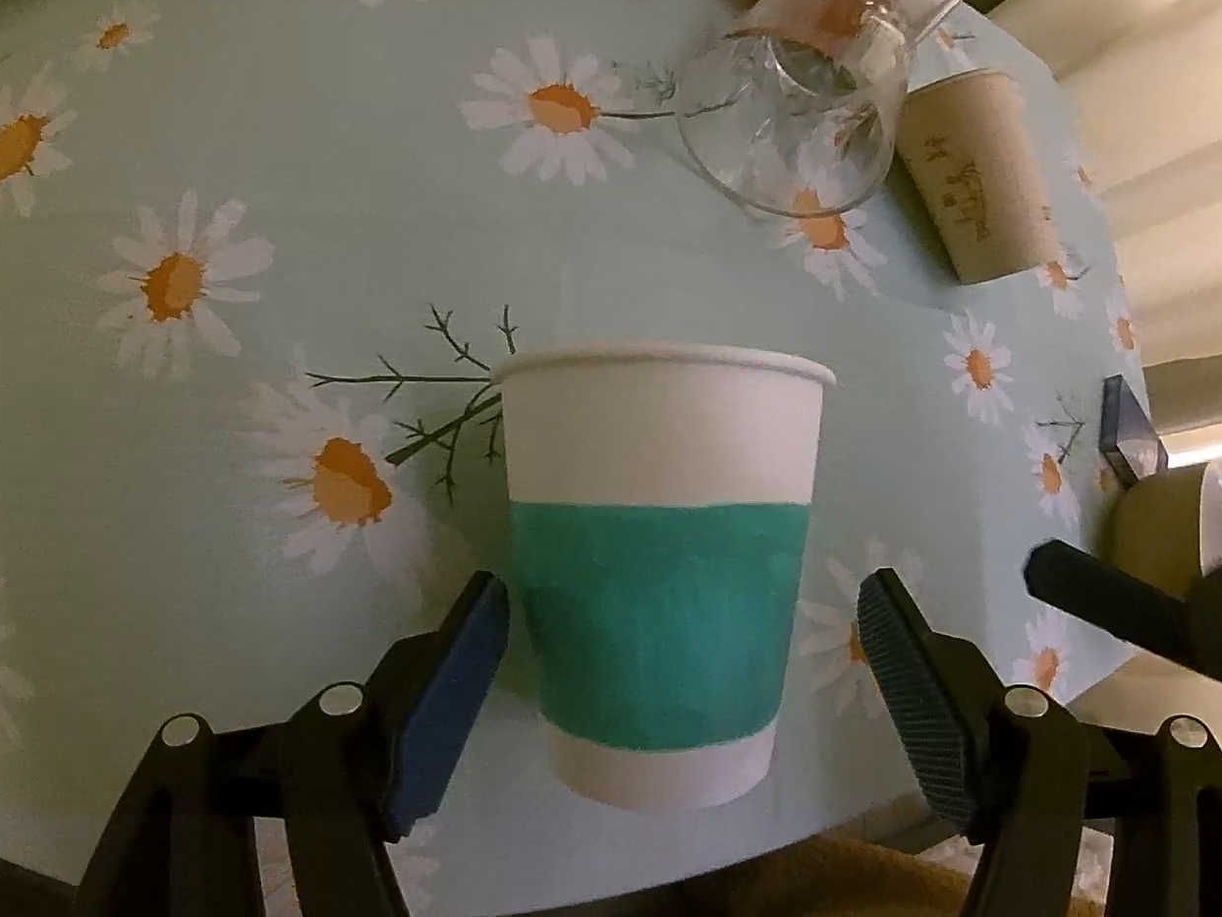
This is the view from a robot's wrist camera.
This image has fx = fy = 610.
the white cup near (660, 472) width - 2.3 inches
which nearer the white cup near (660, 472) or the brown cup near (966, 147) - the white cup
